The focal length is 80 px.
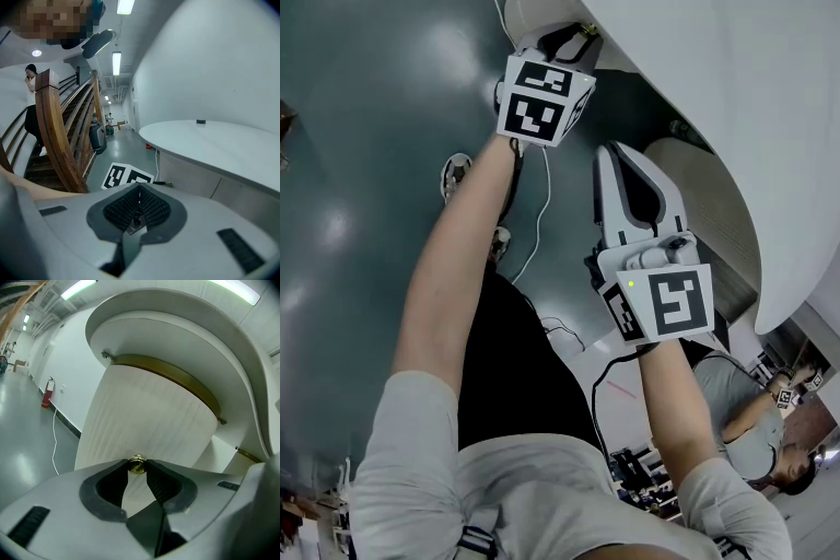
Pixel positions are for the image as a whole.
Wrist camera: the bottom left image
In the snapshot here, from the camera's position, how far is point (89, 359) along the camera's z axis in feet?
2.430

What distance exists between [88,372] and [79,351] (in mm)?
485

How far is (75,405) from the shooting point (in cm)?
80.5

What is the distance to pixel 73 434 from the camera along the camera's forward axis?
0.801 m

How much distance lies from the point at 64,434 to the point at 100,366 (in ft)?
2.743

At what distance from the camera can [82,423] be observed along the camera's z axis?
78.6 cm

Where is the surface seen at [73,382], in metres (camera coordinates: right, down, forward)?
(-0.827, -0.466, 0.802)

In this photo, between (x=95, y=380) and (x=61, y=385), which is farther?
(x=61, y=385)

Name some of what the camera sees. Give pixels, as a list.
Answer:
- drawer (146, 423)
- red fire bottle (46, 393)
- desk (179, 340)
- gold band (168, 373)
- small round gold knob (135, 465)
- white cord (55, 439)

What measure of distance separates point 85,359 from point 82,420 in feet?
2.423

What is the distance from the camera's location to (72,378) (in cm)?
80.2

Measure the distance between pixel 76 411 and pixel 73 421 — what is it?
135mm

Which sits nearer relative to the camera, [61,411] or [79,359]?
[79,359]

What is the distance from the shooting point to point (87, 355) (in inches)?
29.28

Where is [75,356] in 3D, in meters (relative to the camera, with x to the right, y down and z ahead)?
(-0.884, -0.883, 0.785)

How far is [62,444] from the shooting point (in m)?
0.591

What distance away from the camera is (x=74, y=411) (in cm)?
81.2
